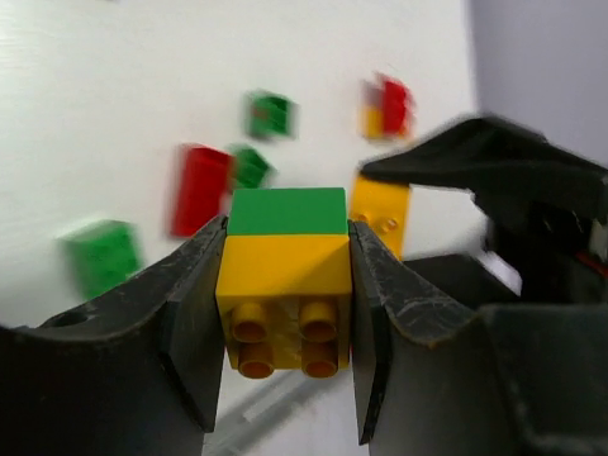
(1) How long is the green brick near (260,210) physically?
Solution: approx. 3.1 cm
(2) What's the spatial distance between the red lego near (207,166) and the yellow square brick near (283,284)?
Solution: approx. 24.5 cm
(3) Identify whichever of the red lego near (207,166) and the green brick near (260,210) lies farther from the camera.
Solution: the red lego
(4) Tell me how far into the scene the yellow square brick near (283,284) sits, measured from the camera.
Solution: approx. 11.6 cm
